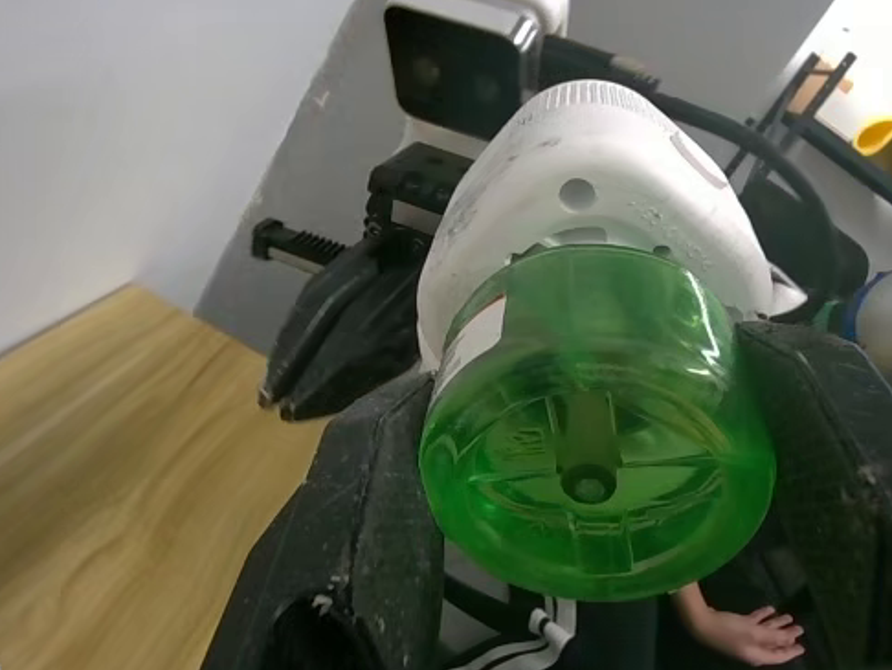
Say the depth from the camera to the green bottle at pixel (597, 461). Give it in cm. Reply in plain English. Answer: Depth: 8.3 cm.
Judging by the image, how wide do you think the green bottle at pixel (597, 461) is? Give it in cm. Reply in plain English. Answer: About 4.0 cm across.
